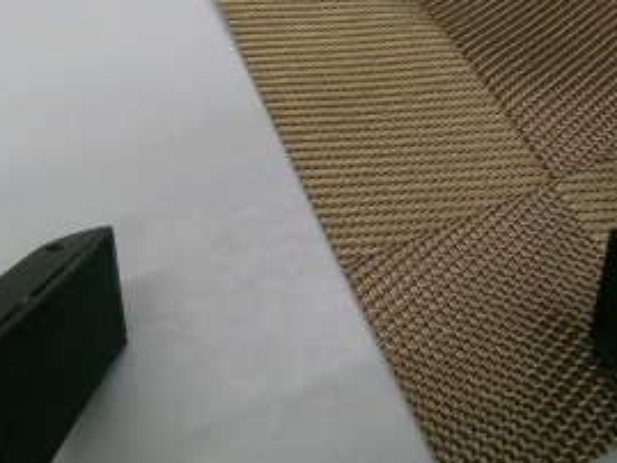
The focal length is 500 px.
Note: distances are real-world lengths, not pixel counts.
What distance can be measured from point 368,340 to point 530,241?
4.1 centimetres

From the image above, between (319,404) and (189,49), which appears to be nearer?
(319,404)

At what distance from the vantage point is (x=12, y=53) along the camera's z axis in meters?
0.129

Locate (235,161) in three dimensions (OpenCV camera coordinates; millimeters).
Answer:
(-17, -16, 114)

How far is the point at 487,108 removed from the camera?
0.397 ft

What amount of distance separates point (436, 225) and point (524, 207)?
0.067ft

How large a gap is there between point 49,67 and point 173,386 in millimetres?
89

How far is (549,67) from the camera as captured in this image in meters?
0.127

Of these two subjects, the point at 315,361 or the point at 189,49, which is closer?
the point at 315,361

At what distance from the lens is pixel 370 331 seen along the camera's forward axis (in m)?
0.098

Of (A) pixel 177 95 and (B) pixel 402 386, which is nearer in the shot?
(B) pixel 402 386

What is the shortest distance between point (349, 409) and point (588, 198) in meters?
0.071

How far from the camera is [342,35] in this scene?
131 mm

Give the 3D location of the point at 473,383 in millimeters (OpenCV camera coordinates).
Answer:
(31, 28, 93)

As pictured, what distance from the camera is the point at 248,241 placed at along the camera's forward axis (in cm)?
10.6

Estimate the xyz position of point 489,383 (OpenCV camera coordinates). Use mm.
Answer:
(34, 28, 93)

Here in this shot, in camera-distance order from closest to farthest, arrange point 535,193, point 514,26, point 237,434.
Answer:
1. point 237,434
2. point 535,193
3. point 514,26

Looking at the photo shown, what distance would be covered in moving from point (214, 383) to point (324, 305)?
26mm

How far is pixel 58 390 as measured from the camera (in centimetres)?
6.9

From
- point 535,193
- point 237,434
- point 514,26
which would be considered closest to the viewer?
point 237,434

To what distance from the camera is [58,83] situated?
0.409 ft

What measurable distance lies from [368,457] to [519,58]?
0.342 feet

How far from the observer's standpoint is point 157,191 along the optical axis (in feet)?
0.365
